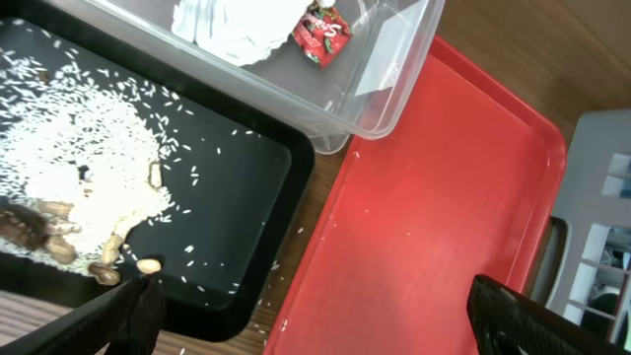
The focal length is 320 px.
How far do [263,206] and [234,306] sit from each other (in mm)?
94

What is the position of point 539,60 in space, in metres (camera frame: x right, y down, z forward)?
(0.302, -0.160, 0.429)

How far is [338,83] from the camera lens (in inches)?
12.58

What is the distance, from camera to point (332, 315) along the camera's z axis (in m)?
0.331

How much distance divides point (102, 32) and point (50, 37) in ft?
0.182

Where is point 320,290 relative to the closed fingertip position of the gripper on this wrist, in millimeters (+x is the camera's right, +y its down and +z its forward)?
(5, 80, 230)

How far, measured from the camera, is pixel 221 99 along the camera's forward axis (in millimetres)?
271

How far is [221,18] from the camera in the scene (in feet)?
0.855

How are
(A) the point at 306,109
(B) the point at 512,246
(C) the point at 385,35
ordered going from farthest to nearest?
1. (B) the point at 512,246
2. (C) the point at 385,35
3. (A) the point at 306,109

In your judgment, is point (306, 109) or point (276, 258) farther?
point (276, 258)

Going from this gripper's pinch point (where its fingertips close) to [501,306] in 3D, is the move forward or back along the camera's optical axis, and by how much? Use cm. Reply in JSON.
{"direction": "back", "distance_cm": 1.7}

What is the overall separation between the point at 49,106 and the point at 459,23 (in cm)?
42.1

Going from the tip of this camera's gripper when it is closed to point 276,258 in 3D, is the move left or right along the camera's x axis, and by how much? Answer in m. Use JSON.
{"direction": "left", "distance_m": 0.034}

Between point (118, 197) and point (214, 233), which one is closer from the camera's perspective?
point (118, 197)

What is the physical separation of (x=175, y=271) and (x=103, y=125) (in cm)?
13.5

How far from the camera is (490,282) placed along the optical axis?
85mm

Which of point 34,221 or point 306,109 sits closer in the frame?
point 306,109

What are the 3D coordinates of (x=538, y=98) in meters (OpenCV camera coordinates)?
(0.301, -0.109, 0.430)

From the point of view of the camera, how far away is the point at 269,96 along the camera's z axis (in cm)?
20.5

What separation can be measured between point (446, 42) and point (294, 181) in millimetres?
231

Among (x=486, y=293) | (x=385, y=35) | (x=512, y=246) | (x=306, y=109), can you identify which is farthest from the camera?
(x=512, y=246)

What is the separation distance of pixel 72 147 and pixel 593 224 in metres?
0.559

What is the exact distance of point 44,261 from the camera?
0.244 metres

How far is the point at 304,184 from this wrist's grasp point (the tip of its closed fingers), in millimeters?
189

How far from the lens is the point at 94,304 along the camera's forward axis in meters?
0.072

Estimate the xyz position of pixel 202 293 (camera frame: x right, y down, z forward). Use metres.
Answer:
(-0.102, 0.103, 0.286)

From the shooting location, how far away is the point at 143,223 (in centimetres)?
26.8
